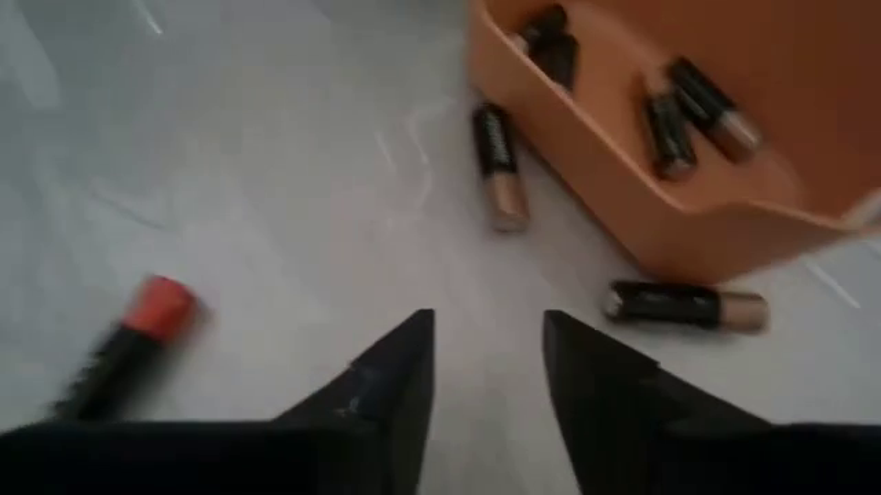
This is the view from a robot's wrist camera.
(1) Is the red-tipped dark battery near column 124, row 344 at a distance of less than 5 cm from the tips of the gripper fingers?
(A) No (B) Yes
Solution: A
